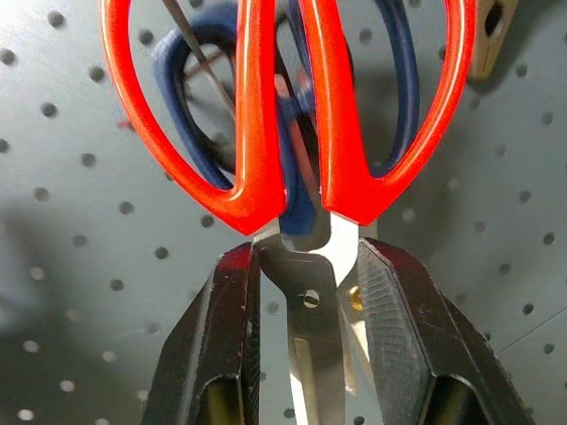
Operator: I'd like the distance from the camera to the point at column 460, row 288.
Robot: Approx. 19.7 cm
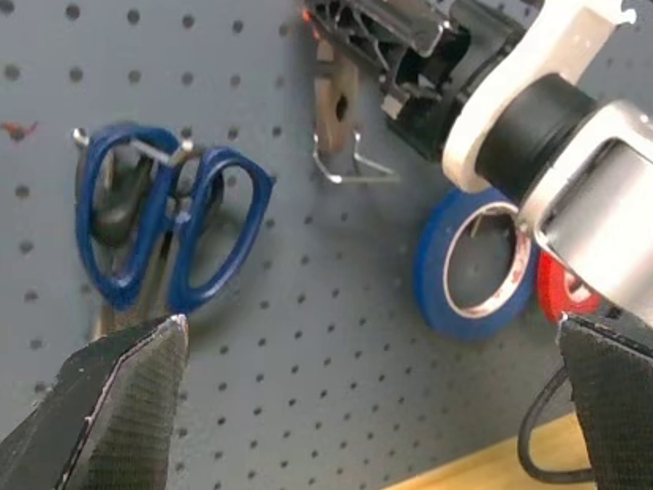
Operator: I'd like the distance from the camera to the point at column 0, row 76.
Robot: Approx. 25.6 cm
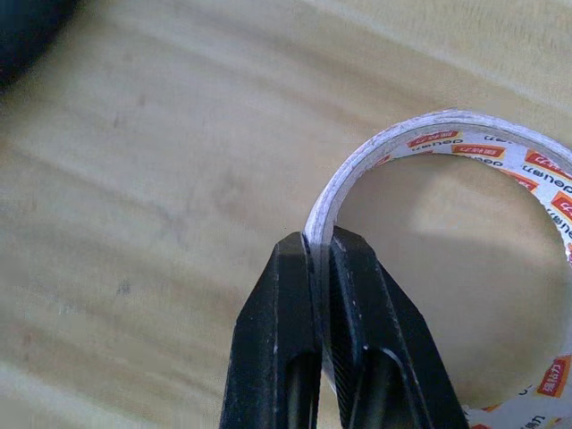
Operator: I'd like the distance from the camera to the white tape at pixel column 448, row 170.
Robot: Approx. 11.5 cm
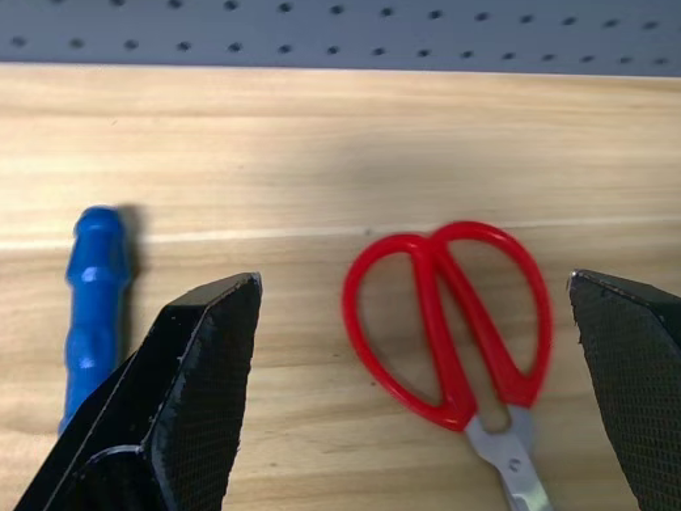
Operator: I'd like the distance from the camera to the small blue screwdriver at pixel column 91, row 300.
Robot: Approx. 20.1 cm
